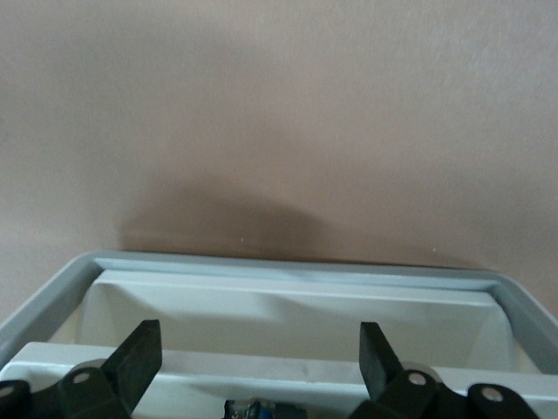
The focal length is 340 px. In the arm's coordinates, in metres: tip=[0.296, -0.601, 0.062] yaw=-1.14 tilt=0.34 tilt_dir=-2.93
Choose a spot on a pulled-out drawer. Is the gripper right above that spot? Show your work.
Pulled-out drawer: pixel (288, 301)
Where the gripper would land: (260, 341)
Error right in the image ≈ 0.011 m
Error up in the image ≈ -0.010 m, ignoring height (the point only appears above the landing spot because of the viewpoint)
Image right, in the arm's axes = (cos(yaw), sin(yaw)) = (cos(-1.14), sin(-1.14)) = (0.418, -0.909)
Image up, in the arm's axes = (-sin(yaw), cos(yaw)) = (0.909, 0.418)
Move = error right * image right + error up * image up = 0.011 * (0.418, -0.909) + (-0.010) * (0.909, 0.418) = (-0.004, -0.014) m
Goal = tip + move = (0.296, -0.601) + (-0.004, -0.014) = (0.292, -0.615) m
Length of the move = sqrt((-0.004)^2 + (-0.014)^2) = 0.015 m
Lined up (within 0.02 m)? 0.015 < 0.02, so yes
